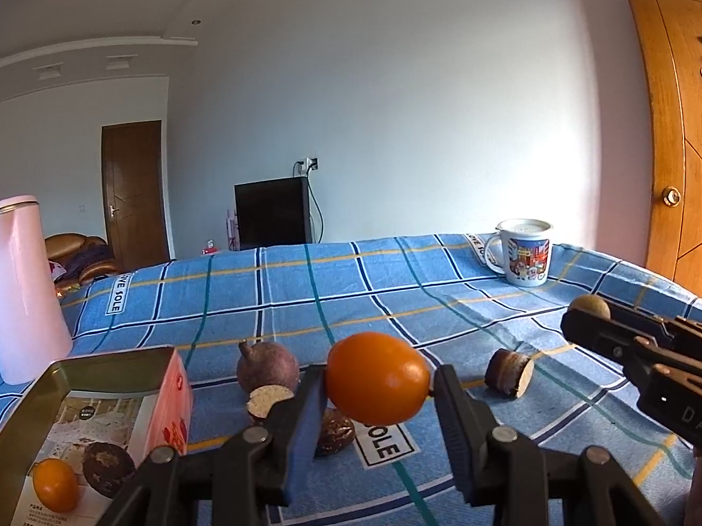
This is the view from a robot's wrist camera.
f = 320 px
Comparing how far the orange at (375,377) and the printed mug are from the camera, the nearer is the orange.
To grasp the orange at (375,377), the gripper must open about 4 centimetres.
